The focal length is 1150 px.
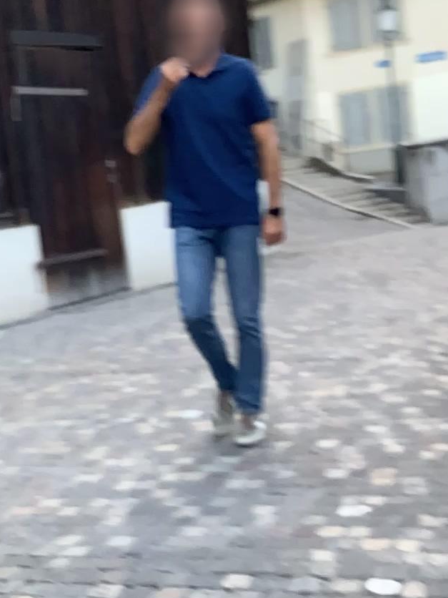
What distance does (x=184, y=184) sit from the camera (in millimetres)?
4731

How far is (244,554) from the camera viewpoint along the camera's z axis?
3.53 metres

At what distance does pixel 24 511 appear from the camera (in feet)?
13.5

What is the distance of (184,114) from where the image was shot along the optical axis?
15.4 feet

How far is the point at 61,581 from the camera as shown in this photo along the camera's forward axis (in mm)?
3442

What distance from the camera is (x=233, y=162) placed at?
4.65 m

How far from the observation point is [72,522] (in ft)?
13.0

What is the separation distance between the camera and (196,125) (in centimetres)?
468
